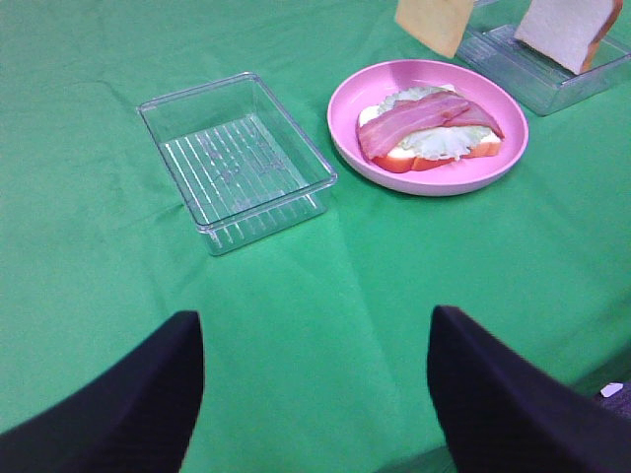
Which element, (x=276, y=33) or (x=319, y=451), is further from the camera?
(x=276, y=33)

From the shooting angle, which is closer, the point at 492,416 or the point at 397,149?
the point at 492,416

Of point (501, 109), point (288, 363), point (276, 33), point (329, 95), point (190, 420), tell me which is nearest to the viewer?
point (190, 420)

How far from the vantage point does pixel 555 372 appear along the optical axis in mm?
374

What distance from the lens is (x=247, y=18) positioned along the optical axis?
71.9cm

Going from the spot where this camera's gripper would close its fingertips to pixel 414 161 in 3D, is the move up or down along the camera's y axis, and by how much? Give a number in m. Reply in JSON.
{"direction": "up", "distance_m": 0.087}

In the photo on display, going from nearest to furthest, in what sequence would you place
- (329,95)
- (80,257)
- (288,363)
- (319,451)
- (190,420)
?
(190,420) → (319,451) → (288,363) → (80,257) → (329,95)

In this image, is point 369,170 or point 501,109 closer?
point 369,170

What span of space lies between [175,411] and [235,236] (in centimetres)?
35.3

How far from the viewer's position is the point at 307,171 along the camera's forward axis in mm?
497

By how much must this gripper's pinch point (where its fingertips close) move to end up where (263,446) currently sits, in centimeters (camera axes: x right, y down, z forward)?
(-3.4, 12.8, 21.6)

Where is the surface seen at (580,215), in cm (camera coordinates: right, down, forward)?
(25.8, 0.0, 47.6)

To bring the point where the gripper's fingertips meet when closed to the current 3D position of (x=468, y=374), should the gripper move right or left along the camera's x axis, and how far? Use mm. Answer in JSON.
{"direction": "right", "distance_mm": 30}

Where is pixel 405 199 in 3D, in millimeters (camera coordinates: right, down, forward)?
(92, -15, 486)

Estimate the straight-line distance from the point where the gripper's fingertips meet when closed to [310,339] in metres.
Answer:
0.275

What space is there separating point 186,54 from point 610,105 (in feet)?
1.758

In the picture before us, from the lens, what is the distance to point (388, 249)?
44.6 centimetres

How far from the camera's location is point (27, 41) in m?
0.672

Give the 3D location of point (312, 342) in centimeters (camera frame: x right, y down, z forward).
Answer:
(-0.1, 10.1, 38.6)

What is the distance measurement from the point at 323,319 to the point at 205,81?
0.365 metres

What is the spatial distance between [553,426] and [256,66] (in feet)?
2.038

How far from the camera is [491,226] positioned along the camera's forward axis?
46.6cm

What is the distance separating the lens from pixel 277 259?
43.7 cm

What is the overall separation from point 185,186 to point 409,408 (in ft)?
0.972

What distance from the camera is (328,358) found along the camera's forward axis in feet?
1.240

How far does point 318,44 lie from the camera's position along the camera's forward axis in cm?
67.4

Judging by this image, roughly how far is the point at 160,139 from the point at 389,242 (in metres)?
0.276
